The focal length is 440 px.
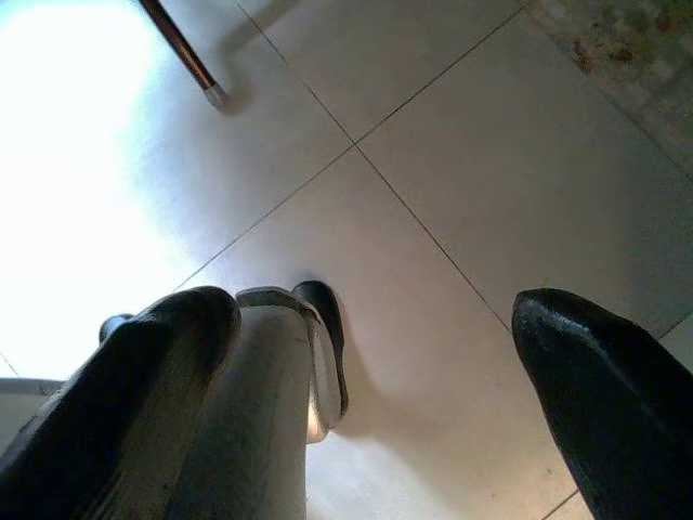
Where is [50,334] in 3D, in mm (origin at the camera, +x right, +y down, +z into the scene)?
(-444, 107, 643)

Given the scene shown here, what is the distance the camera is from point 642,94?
644mm

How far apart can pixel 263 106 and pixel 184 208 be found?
19.1cm

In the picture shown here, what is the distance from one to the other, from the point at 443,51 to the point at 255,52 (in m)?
0.28

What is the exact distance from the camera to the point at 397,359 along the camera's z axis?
63.1 cm

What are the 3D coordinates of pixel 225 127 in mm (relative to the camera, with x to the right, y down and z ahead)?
(-180, -199, 636)

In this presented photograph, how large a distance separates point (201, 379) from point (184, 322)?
12 mm

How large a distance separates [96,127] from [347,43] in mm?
395

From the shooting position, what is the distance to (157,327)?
76 millimetres

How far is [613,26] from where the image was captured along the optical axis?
25.31 inches

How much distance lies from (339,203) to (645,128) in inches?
18.71

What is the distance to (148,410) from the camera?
6.3cm

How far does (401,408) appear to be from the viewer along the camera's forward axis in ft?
2.07

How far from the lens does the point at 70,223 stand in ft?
2.12

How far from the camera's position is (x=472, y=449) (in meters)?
0.63

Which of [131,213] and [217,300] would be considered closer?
[217,300]

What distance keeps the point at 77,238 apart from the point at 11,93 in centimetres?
24.4

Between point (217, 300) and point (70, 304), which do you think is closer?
point (217, 300)

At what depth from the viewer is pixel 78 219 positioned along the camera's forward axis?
64.4 centimetres

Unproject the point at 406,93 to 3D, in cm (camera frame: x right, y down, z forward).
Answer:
(8.8, -24.9, 63.6)

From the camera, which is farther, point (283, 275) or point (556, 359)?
point (283, 275)
